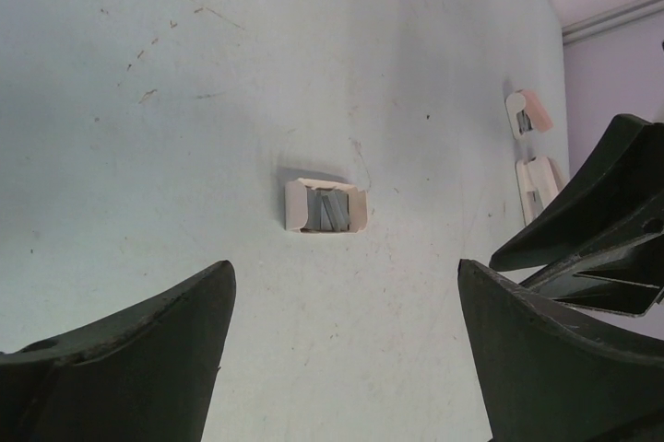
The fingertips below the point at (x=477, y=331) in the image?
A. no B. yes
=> A. no
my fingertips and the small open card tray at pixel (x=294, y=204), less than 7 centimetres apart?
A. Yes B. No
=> B. No
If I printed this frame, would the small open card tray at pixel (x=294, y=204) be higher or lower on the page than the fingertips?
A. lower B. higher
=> B. higher
